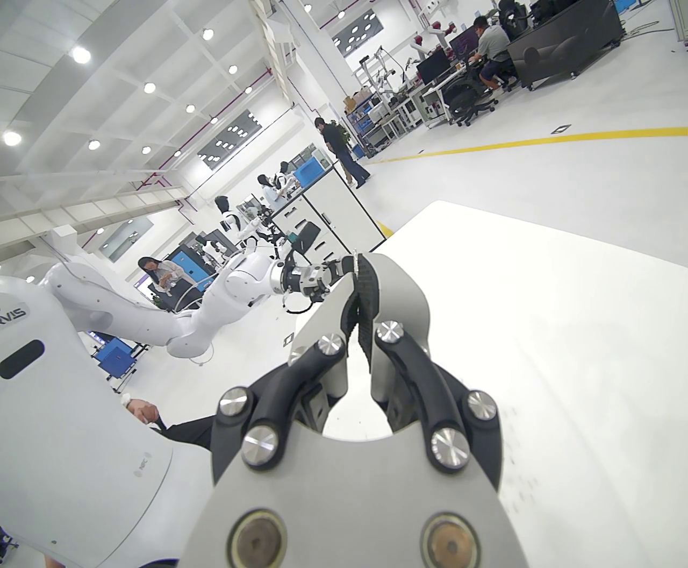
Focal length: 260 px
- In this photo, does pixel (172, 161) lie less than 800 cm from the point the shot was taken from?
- yes
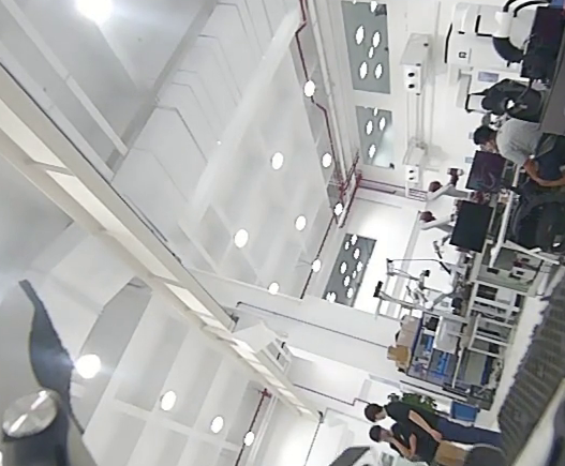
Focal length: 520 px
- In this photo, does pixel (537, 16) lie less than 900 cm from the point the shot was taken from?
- yes
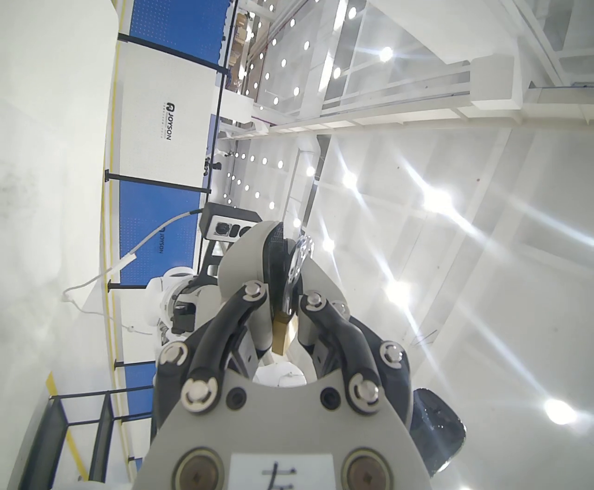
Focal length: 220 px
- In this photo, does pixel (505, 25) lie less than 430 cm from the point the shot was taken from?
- yes
